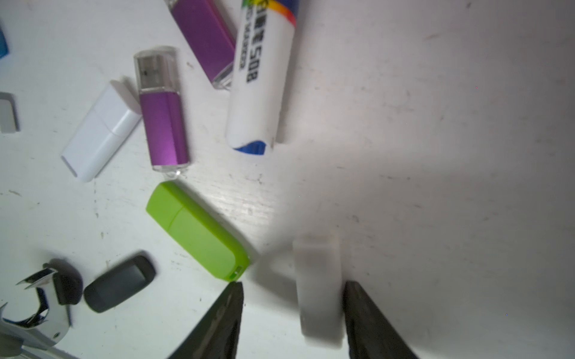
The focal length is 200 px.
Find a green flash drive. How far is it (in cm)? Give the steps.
Position in the image: (192, 227)
Edges: (154, 191), (241, 273)
Size in the image = sqrt((241 - 154)**2 + (273 - 191)**2) = 120 px
True size ~ 5.7 cm
Distance from the camera = focal length * true size / size in the image = 200 * 5.7 / 120 = 9.5 cm
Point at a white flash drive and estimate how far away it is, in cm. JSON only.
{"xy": [112, 117], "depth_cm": 9.6}
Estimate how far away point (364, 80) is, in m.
0.076
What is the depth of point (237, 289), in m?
0.094
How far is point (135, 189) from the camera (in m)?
0.113
